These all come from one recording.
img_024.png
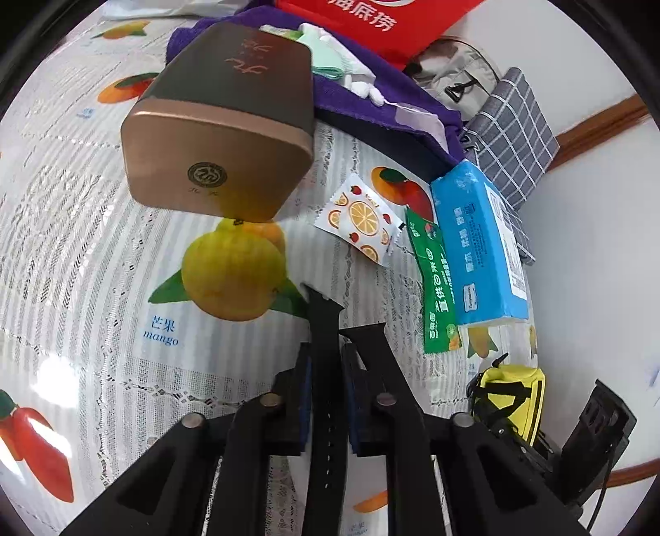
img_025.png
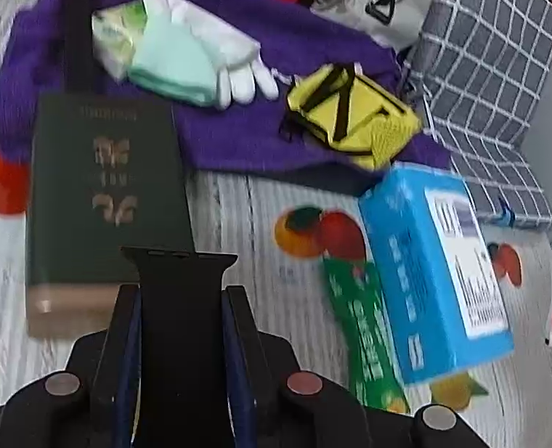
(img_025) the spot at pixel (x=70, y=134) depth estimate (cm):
20.1
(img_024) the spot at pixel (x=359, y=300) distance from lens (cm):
15.7
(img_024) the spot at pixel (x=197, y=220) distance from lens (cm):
11.7
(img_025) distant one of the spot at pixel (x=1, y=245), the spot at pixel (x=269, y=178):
spot at pixel (x=269, y=178)
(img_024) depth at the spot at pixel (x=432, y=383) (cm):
17.3
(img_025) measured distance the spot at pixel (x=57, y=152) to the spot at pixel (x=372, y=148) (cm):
22.9
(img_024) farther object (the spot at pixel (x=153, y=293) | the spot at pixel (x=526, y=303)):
spot at pixel (x=526, y=303)
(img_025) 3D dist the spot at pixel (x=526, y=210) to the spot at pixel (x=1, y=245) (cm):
53.4
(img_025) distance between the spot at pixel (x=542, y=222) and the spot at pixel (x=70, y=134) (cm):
54.9
